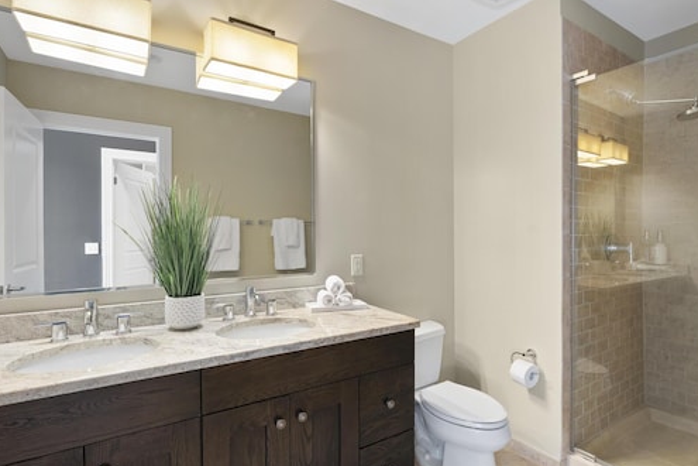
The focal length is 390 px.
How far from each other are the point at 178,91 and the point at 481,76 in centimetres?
175

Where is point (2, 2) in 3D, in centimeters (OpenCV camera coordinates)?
(-124, -83, 141)

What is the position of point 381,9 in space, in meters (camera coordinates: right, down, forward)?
(0.19, -1.27, 2.20)

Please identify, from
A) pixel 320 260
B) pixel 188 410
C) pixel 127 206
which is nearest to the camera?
pixel 188 410

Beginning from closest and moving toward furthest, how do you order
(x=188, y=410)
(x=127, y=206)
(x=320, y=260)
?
(x=188, y=410) < (x=127, y=206) < (x=320, y=260)

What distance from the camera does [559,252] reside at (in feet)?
6.48

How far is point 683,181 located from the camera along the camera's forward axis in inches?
81.3

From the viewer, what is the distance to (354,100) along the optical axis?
2.16 meters

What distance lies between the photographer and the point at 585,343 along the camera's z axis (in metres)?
2.09

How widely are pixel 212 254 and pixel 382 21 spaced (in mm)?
1656

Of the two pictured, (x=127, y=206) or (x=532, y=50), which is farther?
(x=532, y=50)

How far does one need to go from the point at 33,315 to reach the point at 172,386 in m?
0.68

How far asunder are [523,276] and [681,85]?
130 centimetres

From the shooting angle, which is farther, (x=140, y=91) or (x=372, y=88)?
(x=372, y=88)

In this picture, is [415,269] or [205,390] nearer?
[205,390]

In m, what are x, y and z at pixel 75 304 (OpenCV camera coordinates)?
(-1.05, 0.27, 1.50)

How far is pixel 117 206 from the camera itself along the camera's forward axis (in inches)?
62.1

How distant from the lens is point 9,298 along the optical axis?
141cm

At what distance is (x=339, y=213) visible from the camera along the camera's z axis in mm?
2108

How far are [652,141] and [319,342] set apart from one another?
85.8 inches

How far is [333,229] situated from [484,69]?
138cm

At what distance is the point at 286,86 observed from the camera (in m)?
1.92

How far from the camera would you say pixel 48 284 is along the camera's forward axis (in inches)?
57.7
